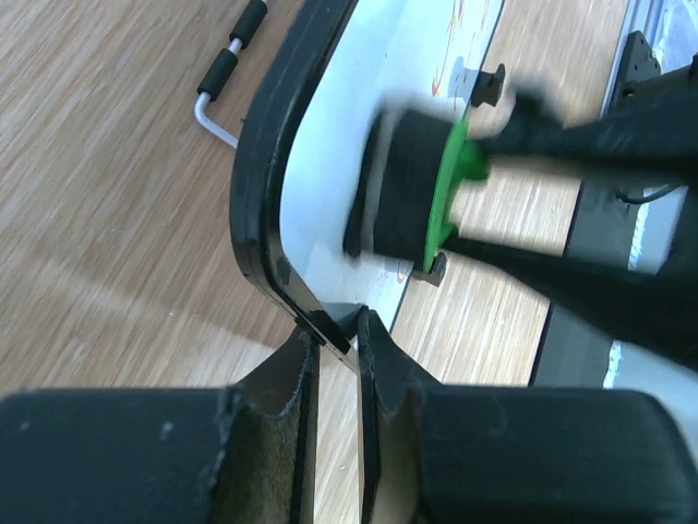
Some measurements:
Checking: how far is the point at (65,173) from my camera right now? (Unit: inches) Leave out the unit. 7.1
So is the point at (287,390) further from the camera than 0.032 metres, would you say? Yes
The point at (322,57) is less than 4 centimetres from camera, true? No
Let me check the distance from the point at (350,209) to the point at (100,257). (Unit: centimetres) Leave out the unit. 13.7
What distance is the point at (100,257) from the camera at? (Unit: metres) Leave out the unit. 0.188
